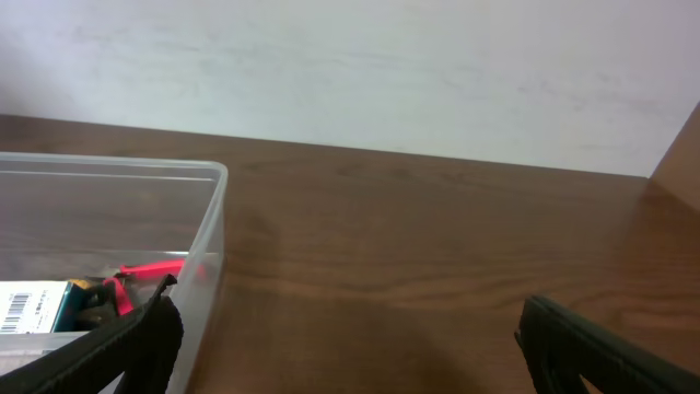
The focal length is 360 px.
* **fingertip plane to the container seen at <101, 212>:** 22.3 centimeters.
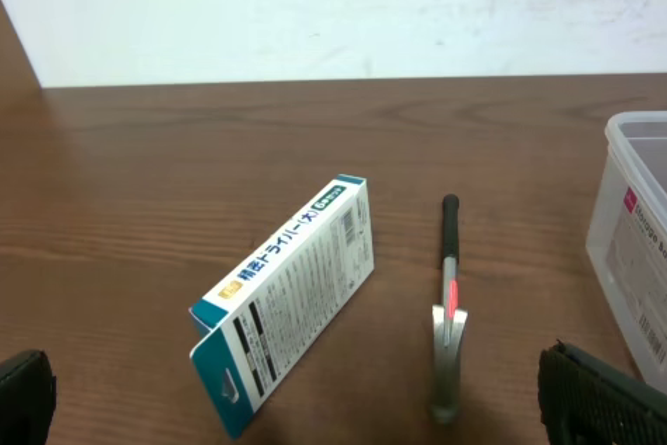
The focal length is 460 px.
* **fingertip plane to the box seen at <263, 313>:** 11.2 centimeters.
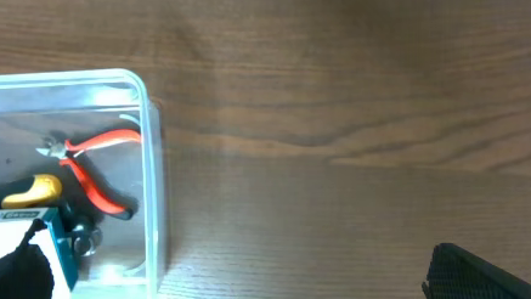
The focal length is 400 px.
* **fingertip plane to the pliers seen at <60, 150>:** 25.4 centimeters.
